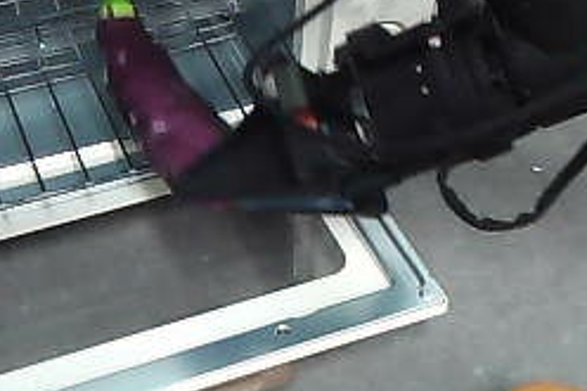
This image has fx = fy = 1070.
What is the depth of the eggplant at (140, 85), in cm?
57.4
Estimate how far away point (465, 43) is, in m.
0.426
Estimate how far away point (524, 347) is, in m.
0.575
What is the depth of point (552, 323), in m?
0.585
